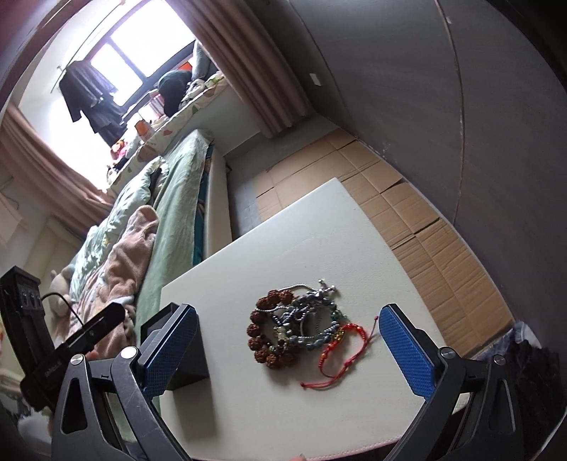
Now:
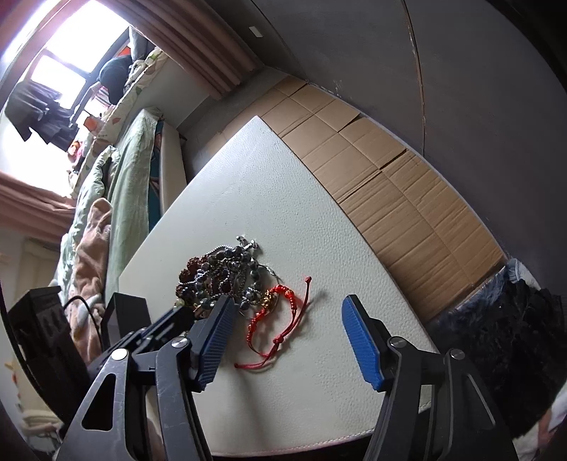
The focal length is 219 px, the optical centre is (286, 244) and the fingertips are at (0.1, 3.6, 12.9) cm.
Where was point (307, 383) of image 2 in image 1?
[363, 399]
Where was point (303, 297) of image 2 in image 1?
[369, 333]
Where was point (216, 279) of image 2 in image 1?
[301, 313]
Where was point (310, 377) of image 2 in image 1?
[367, 394]
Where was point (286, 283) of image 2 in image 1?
[357, 323]
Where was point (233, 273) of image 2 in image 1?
[313, 309]
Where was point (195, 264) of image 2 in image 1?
[276, 295]
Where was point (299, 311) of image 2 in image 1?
[365, 344]
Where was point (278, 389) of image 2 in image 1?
[339, 404]
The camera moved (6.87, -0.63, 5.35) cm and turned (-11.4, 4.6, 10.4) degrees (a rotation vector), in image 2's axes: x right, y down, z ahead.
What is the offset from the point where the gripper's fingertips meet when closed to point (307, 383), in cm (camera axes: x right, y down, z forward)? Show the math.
Same point in image 1: (363, 399)
Lens distortion: too large to triangulate
Estimated depth ≈ 14.2 cm
Right of the camera ≈ 1.6 cm
Down from the camera ≈ 10.6 cm
Offset = (right, down, depth) − fingertips = (1.6, 10.6, 14.2) − (0.1, 3.6, 12.9) = (1.5, 7.0, 1.3) cm
Between the fingers? no
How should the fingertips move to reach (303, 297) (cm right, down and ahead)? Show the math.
Same point in image 1: (369, 333)
Lens distortion: too large to triangulate
Estimated depth ≈ 16.5 cm
Right of the camera = (x − centre x) × depth / focal length = (303 − 286) × 16.5 / 219 = 1.3 cm
Down from the camera = (y − centre y) × depth / focal length = (297 − 244) × 16.5 / 219 = 4.0 cm
Offset = (right, down, depth) − fingertips = (1.3, 4.0, 16.5) − (0.1, 3.6, 12.9) = (1.2, 0.4, 3.6) cm
Between the fingers? no
